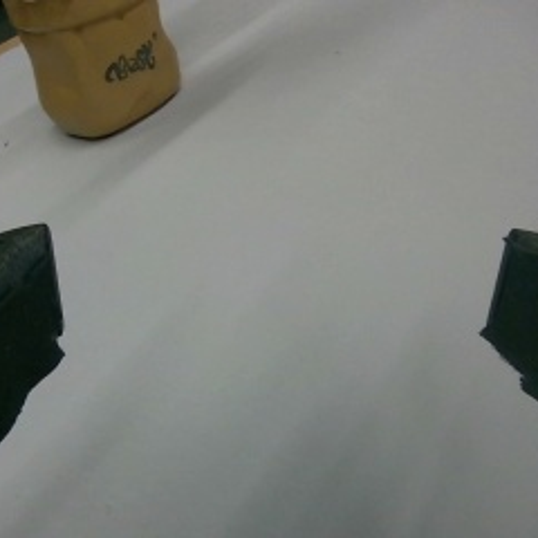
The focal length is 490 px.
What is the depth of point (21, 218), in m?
0.238
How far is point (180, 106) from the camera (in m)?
0.289
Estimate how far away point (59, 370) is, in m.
0.168
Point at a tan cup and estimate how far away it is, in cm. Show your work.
Position in the image: (99, 48)
Edge pixels: (35, 75), (161, 29)
Span in the image = √((161 - 35)² + (75 - 29)²) = 134 px
True span ≈ 7.3 cm
Depth = focal length · true span / span in the image = 490 · 7.3 / 134 = 26.7 cm
